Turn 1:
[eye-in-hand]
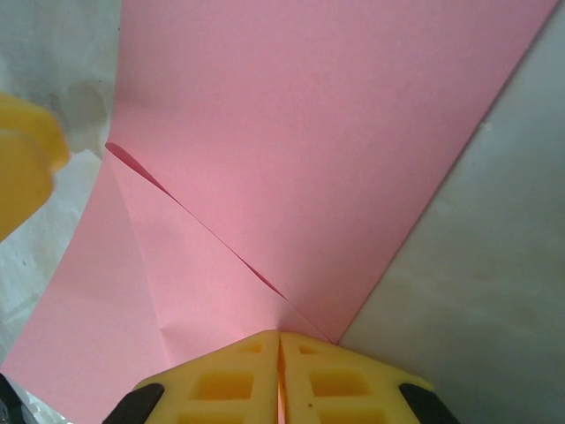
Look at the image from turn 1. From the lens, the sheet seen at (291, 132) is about 73 mm away.
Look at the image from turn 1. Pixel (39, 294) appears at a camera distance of 200 mm.
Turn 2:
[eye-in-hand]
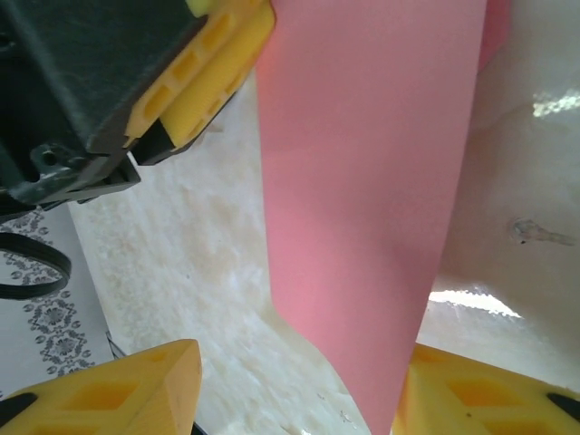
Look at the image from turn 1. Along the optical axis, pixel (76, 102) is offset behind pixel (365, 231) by 51 mm.
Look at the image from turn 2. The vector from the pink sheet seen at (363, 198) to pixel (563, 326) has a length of 64 mm.
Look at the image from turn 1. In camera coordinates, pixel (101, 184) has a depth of 124 mm.
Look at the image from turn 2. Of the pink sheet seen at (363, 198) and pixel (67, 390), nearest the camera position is pixel (67, 390).
